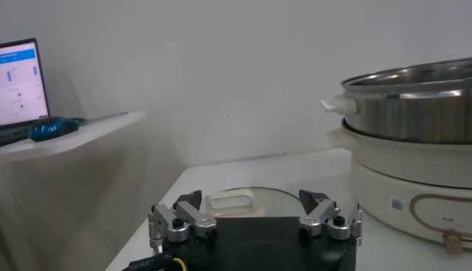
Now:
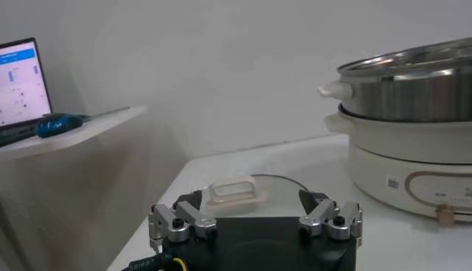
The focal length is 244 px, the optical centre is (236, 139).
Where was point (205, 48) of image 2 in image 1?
[207, 55]
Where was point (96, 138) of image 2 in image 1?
[93, 141]
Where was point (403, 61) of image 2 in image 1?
[409, 78]
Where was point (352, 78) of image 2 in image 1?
[357, 94]
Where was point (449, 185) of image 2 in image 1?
[457, 210]
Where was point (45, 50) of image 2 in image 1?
[45, 50]
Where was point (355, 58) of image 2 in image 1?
[360, 72]
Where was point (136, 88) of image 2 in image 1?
[135, 93]
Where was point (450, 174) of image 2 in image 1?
[458, 199]
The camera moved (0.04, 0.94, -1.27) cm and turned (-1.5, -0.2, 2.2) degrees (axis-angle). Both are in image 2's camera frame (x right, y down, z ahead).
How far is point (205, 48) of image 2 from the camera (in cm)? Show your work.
Match in image 1: (207, 55)
Lens distortion: small
Without the rotation = (207, 55) rotated by (1.5, 0.2, -2.2) degrees = (204, 49)
Parallax in x = 204 - 205 = -1 px, too small to triangulate
Depth by eye ~ 71.7 cm
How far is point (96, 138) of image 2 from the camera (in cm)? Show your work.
Match in image 1: (93, 141)
Lens distortion: small
Without the rotation = (93, 141) rotated by (1.5, 0.2, -2.2) degrees = (94, 140)
Parallax in x = 94 - 96 = -2 px, too small to triangulate
Depth by eye ~ 85.3 cm
